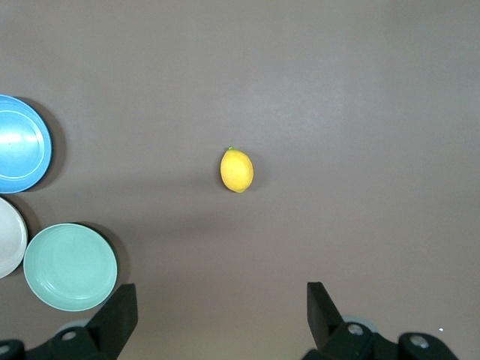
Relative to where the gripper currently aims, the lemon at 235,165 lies 3 millimetres right and 44 millimetres up.
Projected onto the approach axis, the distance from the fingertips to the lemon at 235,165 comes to 400 millimetres.
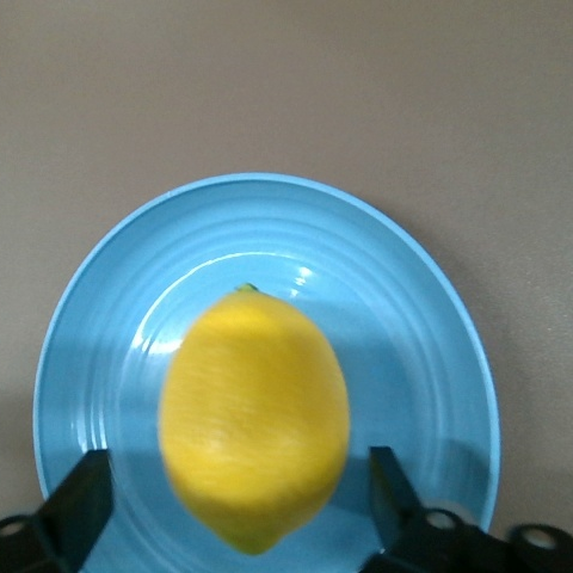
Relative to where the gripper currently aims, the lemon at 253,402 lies 5 millimetres right and 28 millimetres up.
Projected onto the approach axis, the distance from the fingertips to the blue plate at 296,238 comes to 33 millimetres.
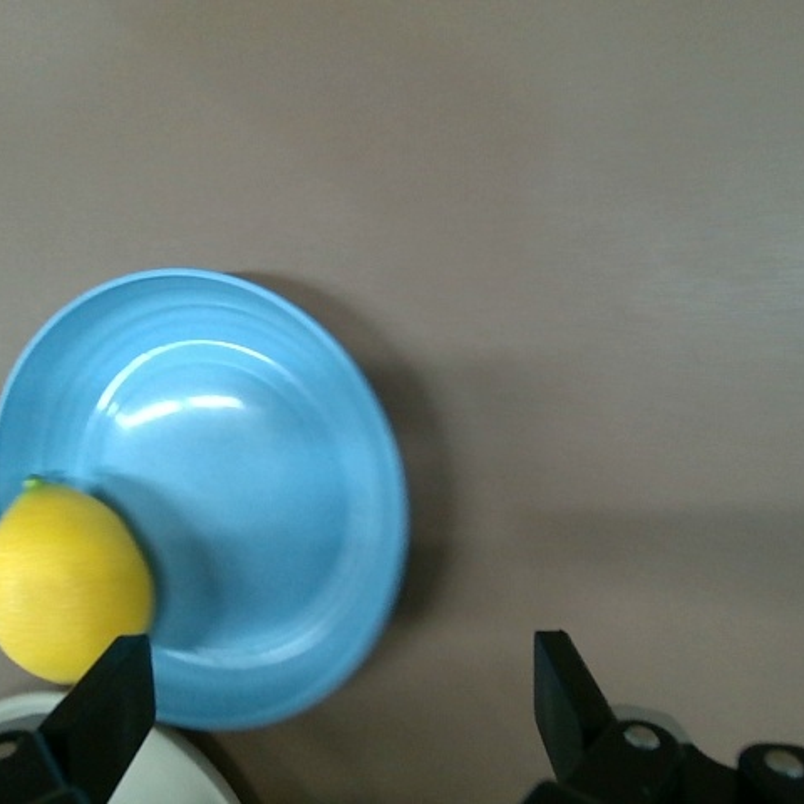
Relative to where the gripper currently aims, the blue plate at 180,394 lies 78 millimetres left and 50 millimetres up.
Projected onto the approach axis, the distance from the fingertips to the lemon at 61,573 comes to 95 millimetres.
